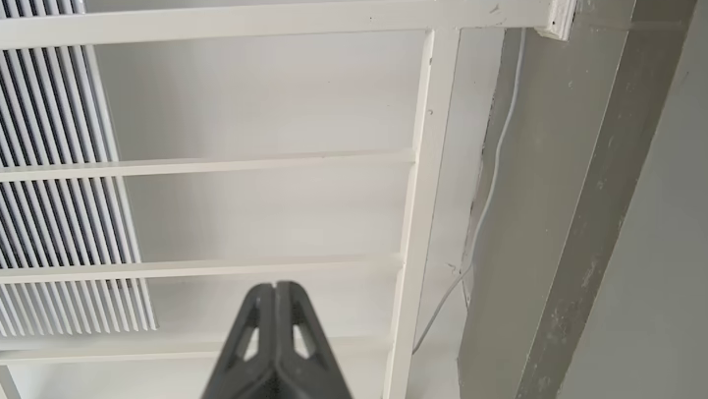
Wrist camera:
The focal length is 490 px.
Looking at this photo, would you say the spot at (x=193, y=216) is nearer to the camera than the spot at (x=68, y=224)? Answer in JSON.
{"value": false}
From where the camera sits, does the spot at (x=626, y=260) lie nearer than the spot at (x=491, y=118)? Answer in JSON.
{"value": true}
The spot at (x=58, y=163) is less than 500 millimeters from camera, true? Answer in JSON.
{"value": false}
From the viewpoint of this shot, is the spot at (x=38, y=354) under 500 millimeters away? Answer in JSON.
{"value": false}
